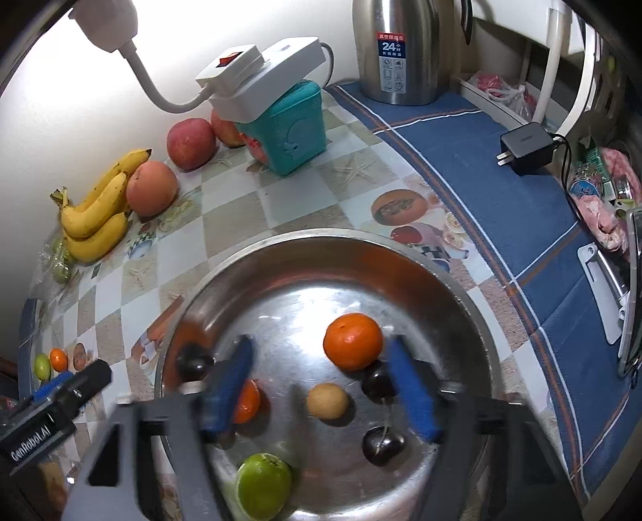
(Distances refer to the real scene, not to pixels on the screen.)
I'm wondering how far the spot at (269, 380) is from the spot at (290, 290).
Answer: 6.9 cm
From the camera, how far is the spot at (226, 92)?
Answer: 13.6 cm
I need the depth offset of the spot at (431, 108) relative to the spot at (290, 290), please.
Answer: 8.5 cm
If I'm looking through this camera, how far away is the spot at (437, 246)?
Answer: 18.1 cm
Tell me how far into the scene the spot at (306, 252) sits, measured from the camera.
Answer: 17.3 cm
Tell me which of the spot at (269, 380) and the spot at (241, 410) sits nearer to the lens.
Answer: the spot at (241, 410)
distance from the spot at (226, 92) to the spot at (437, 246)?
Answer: 20.5 cm
